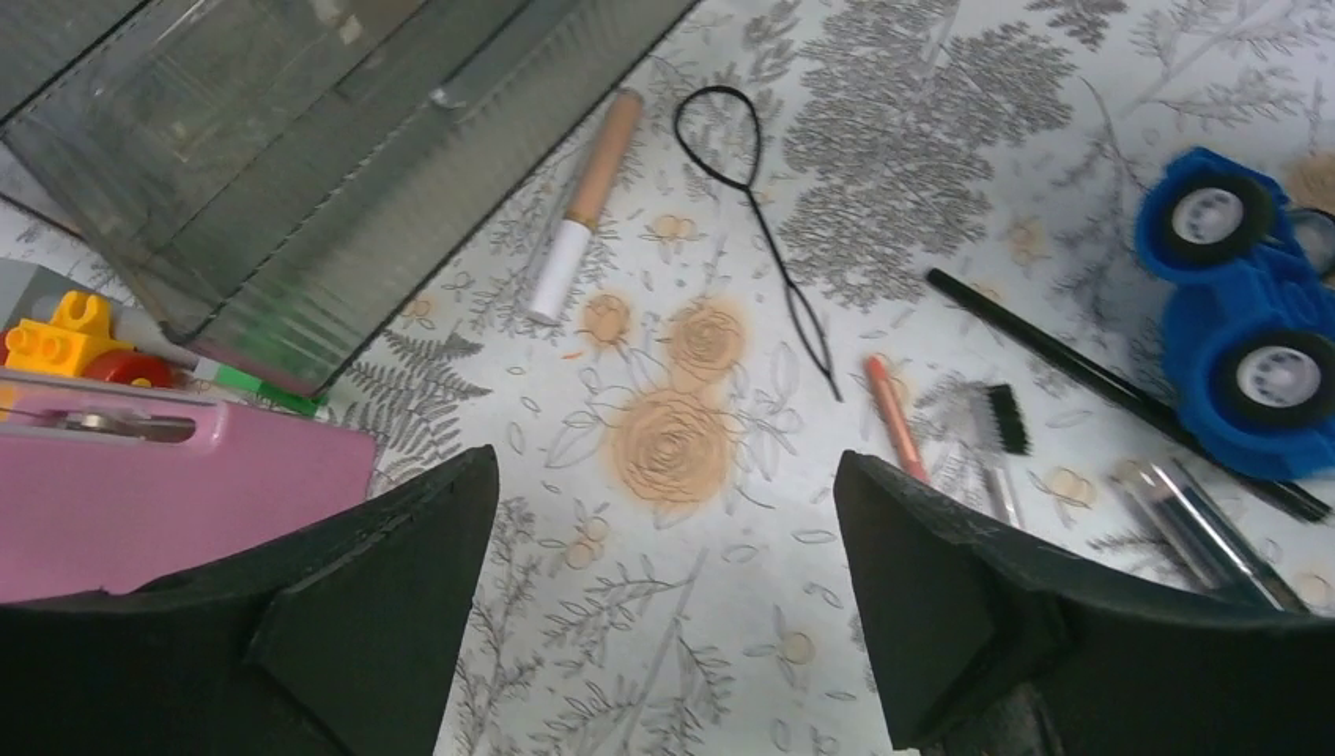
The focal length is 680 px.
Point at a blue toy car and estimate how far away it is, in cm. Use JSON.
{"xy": [1235, 244], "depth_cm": 18.0}
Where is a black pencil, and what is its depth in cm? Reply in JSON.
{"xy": [1291, 500], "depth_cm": 19.7}
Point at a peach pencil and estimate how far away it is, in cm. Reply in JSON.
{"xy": [576, 229], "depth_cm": 25.8}
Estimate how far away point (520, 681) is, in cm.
22.0
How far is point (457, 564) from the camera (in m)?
0.126
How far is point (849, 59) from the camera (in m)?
0.280
